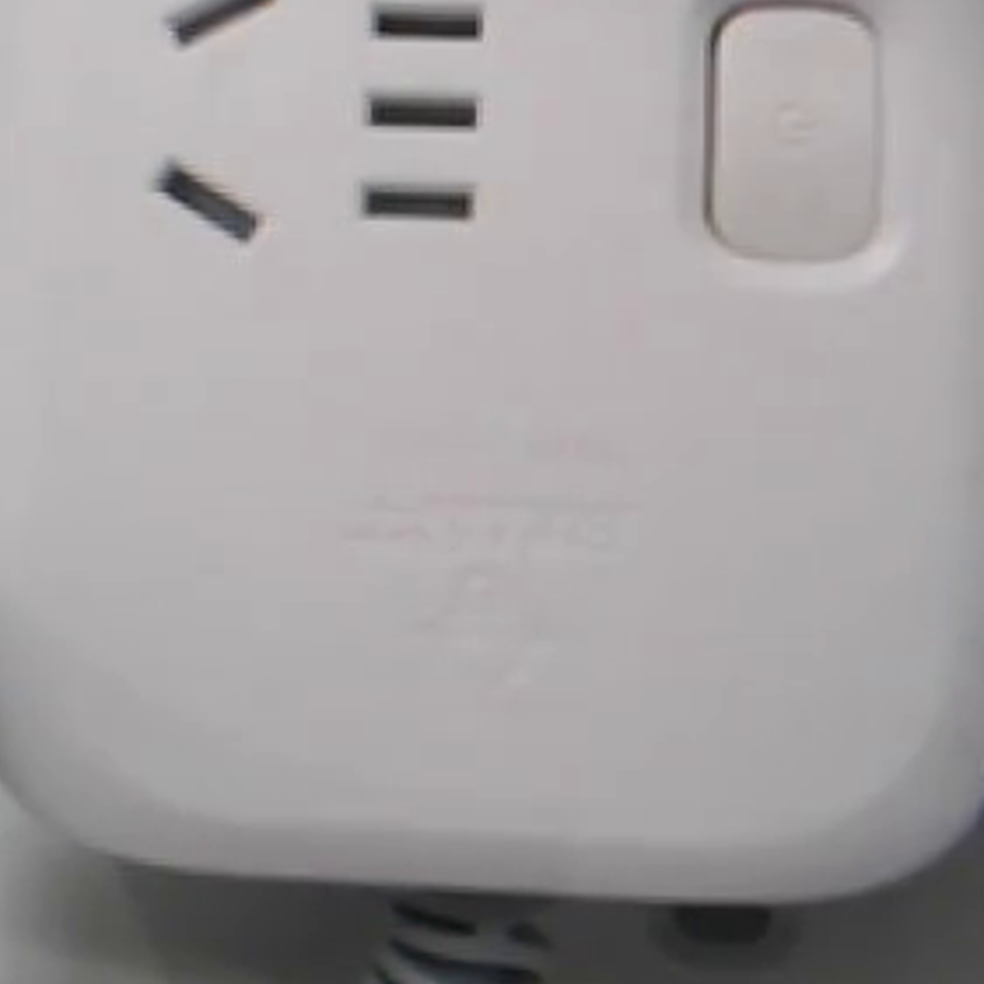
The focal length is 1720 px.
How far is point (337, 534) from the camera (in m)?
0.109
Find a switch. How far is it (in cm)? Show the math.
Pixel: (793, 68)
Edges: (791, 261), (799, 9)
Apparent size = sqrt((799 - 791)^2 + (261 - 9)^2) = 252 px
Real size: about 1.7 cm
Distance = focal length * real size / apparent size = 1720 * 1.7 / 252 = 11.6 cm
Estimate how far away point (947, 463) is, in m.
0.109
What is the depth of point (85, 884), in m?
0.135
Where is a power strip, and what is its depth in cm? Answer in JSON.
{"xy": [502, 404], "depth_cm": 11.0}
